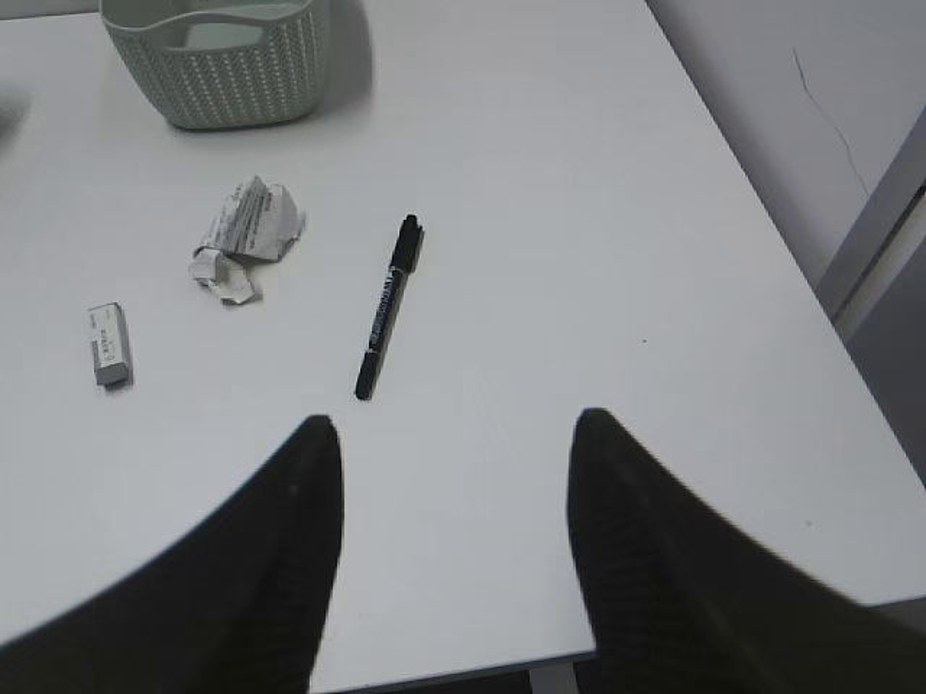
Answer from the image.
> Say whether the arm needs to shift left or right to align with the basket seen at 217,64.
The answer is left.
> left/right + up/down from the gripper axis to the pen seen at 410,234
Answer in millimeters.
Shift 25 millimeters left and 63 millimeters down.
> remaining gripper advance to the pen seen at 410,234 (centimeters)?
It's 32.9 centimeters.
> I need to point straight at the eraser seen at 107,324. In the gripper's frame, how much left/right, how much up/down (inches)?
You'd move 7.6 inches left and 3.8 inches down.
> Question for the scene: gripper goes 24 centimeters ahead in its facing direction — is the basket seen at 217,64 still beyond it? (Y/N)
Y
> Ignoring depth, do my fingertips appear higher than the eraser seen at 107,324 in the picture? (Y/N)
N.
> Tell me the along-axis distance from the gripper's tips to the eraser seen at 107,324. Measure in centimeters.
27.3 centimeters along the approach axis.
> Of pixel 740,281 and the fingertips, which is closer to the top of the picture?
Pixel 740,281 is closer to the top edge than the fingertips.
